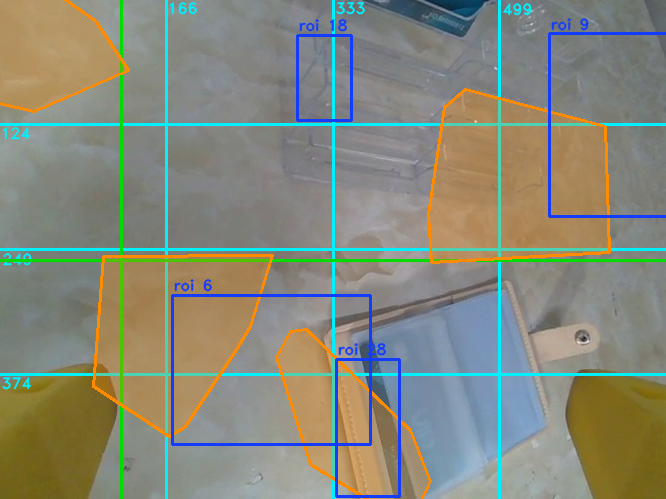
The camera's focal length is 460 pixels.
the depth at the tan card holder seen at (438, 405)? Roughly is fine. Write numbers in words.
twenty-seven centimetres
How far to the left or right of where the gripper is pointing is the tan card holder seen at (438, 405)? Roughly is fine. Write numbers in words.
six centimetres to the right
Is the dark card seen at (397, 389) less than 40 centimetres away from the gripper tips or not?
yes
